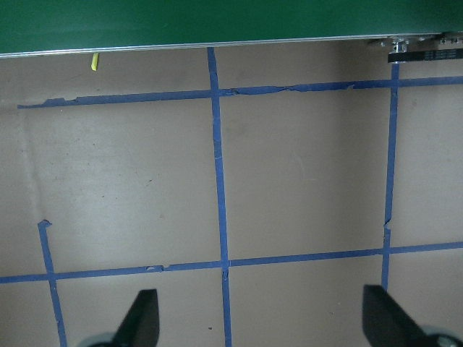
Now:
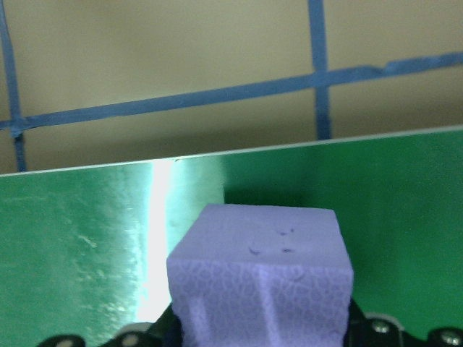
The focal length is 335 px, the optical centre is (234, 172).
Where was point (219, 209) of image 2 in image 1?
out of view
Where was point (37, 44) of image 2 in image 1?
out of view
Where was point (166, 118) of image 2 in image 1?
out of view
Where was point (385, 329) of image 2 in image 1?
on the gripper
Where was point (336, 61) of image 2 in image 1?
out of view
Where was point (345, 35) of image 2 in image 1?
out of view
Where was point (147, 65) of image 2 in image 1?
out of view
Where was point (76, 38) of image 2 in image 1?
out of view
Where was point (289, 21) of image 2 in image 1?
out of view
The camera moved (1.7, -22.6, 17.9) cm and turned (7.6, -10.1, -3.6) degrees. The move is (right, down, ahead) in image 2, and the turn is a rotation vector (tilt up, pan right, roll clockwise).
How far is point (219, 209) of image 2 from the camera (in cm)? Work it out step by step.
In image 1: out of view, so can't triangulate
Depth ~ 15.8 cm
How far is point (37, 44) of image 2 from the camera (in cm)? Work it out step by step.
In image 1: out of view, so can't triangulate
Depth ~ 26.6 cm
